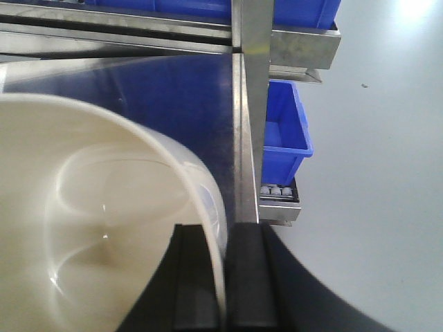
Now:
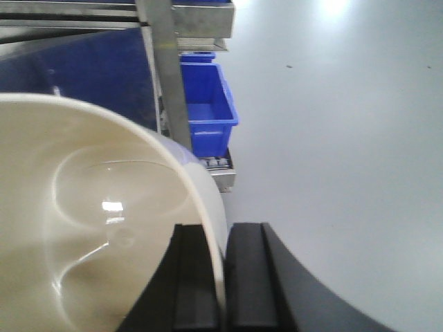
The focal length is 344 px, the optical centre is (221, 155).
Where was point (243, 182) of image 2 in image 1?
[304, 213]
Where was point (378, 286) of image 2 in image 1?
out of view
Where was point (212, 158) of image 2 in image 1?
[275, 186]
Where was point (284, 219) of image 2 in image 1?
[348, 265]
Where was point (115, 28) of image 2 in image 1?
[201, 50]
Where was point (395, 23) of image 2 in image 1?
out of view
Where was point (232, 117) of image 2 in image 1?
[306, 148]
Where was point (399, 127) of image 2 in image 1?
out of view
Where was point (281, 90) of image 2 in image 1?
[358, 113]
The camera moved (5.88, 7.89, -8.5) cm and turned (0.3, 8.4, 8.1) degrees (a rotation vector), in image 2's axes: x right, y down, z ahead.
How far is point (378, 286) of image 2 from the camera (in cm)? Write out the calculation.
In image 1: out of view, so can't triangulate
Estimated depth ≈ 110.2 cm
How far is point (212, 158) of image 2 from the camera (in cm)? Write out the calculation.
In image 1: (275, 186)
Lens distortion: small
With the camera's turn undone = (275, 186) rotated by (-0.3, -8.4, -8.1) degrees = (228, 183)
Disparity in y = 183 - 158 = 25 px
Pixels from centre = 183 - 155 = 28 px
Depth = (focal length * move down - pixels from centre * move ahead) / disparity = (344 * 7.89 - 28 * (-8.5)) / 25 = (2714.16 - (-238)) / 25 = 2952.16 / 25 = 118.1 cm
